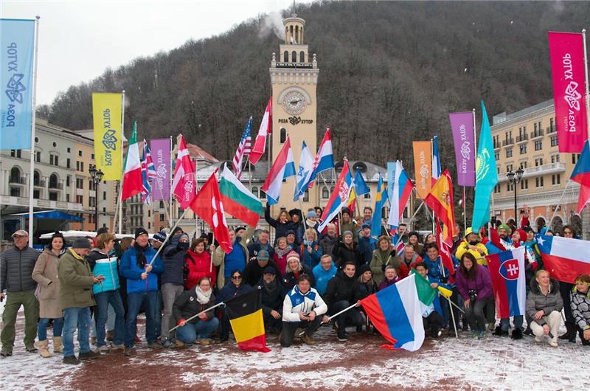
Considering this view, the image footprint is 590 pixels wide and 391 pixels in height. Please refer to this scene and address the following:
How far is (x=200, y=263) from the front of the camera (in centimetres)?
921

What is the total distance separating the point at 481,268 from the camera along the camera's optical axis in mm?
9461

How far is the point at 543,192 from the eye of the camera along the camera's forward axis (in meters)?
52.8

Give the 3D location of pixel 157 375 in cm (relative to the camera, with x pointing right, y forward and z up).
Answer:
(-194, 696, -253)

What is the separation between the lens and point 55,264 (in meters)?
8.24

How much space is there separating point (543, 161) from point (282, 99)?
29.9 m

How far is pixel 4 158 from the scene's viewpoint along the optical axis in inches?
2153

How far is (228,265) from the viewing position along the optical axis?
9820 mm

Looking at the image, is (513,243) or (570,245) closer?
(570,245)

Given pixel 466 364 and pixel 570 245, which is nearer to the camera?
pixel 466 364

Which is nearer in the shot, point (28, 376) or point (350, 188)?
point (28, 376)

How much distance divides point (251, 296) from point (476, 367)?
386cm

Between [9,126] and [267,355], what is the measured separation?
291 inches

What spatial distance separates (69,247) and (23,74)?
5.15 m

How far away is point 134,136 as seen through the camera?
58.4 feet

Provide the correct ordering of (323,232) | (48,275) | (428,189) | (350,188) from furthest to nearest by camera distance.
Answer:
(428,189) → (350,188) → (323,232) → (48,275)

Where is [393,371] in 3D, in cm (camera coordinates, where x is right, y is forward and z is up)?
(140, 704, -251)

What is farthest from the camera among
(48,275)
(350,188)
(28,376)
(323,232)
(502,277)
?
(350,188)

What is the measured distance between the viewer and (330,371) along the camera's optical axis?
7035 millimetres

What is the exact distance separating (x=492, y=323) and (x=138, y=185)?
1170 cm

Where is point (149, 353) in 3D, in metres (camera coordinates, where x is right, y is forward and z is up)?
(-2.44, 8.26, -2.65)

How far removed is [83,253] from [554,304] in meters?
8.07

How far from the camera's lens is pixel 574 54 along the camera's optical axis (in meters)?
11.6
